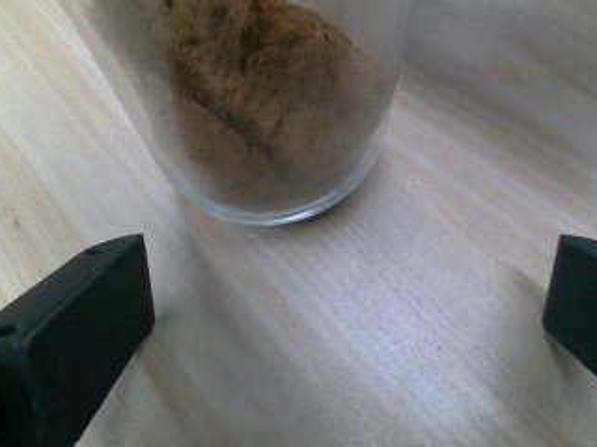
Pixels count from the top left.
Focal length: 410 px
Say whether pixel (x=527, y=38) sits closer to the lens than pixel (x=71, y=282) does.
No
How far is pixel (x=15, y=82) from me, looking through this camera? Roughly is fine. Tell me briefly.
7 in, roughly.
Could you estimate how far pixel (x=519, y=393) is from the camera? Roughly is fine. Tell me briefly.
Estimated at 4 in.
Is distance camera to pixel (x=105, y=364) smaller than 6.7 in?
Yes
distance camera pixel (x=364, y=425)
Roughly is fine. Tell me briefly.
Around 4 in.
